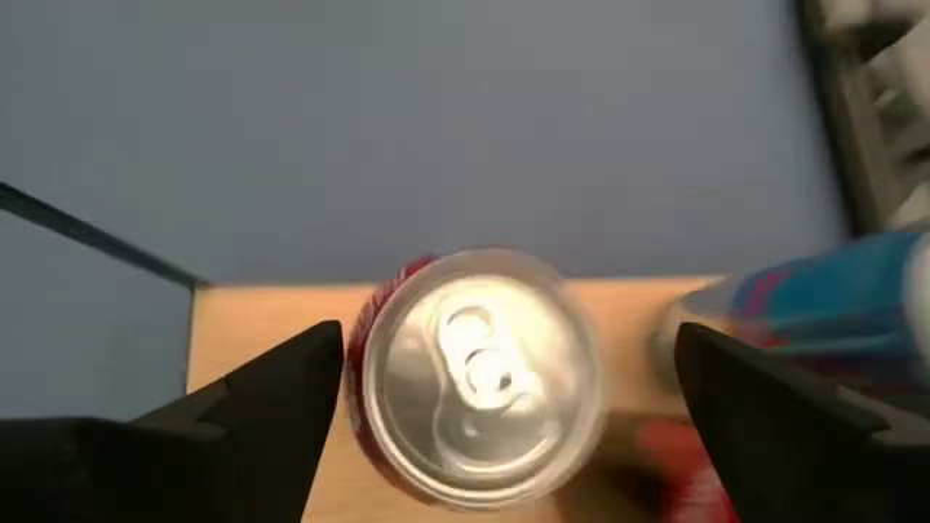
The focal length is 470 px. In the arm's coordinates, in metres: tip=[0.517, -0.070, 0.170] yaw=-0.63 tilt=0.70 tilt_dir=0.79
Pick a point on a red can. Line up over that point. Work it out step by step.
Red can: pixel (480, 381)
Going straight down, the gripper lands at: (515, 344)
Gap right in the image ≈ -0.009 m
Gap up in the image ≈ -0.009 m
Image right, in the arm's axes = (cos(yaw), sin(yaw)) = (cos(-0.63), sin(-0.63)) = (0.808, -0.589)
Image up, in the arm's axes = (-sin(yaw), cos(yaw)) = (0.589, 0.808)
Move = gap right × image right + gap up × image up = -0.009 × (0.808, -0.589) + (-0.009) × (0.589, 0.808) = (-0.013, -0.002) m
Goal = tip + move = (0.517, -0.070) + (-0.013, -0.002) = (0.504, -0.072) m
Distance to move = √((-0.013)² + (-0.002)²) = 0.013 m
Already lined up (within 0.02 m)? 0.013 < 0.02, so yes
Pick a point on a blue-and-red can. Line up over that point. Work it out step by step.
Blue-and-red can: pixel (814, 304)
Going straight down, the gripper lands at: (515, 344)
Gap right in the image ≈ 0.096 m
Gap up in the image ≈ 0.017 m
Image right, in the arm's axes = (cos(yaw), sin(yaw)) = (cos(-0.63), sin(-0.63)) = (0.808, -0.589)
Image up, in the arm's axes = (-sin(yaw), cos(yaw)) = (0.589, 0.808)
Move = gap right × image right + gap up × image up = 0.096 × (0.808, -0.589) + 0.017 × (0.589, 0.808) = (0.088, -0.043) m
Goal = tip + move = (0.517, -0.070) + (0.088, -0.043) = (0.605, -0.113) m
Distance to move = √(0.088² + (-0.043)²) = 0.098 m
Already lined up (within 0.02 m)? 0.098 ≥ 0.02, so no
